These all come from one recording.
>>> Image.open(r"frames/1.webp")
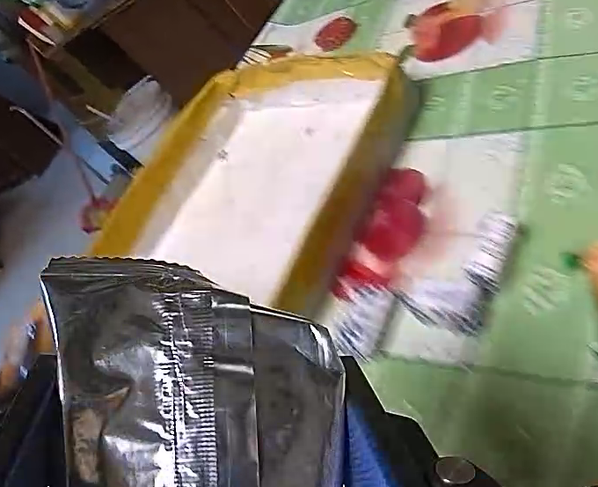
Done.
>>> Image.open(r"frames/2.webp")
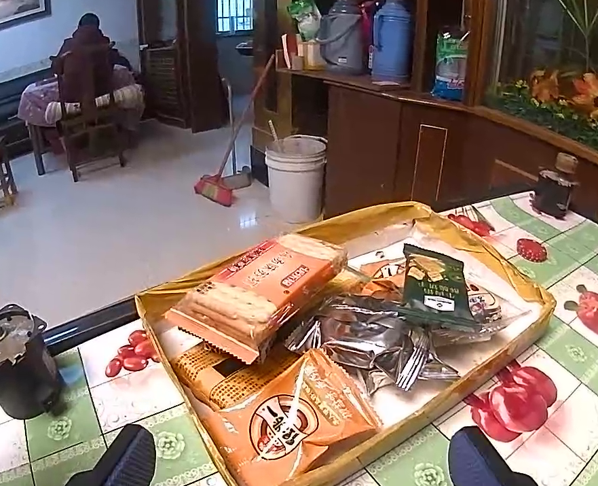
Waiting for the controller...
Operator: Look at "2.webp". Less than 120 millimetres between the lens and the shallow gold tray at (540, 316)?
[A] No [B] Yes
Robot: A
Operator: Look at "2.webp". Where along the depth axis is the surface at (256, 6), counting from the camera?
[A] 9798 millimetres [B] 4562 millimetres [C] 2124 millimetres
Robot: C
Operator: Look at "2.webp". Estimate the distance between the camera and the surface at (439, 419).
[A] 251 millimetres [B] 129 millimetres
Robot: A
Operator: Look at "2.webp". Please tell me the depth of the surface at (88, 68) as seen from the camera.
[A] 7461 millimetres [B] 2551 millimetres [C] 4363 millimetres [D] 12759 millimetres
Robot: B
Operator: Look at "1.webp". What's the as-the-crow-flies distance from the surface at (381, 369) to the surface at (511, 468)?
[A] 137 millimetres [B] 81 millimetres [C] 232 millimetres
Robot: B
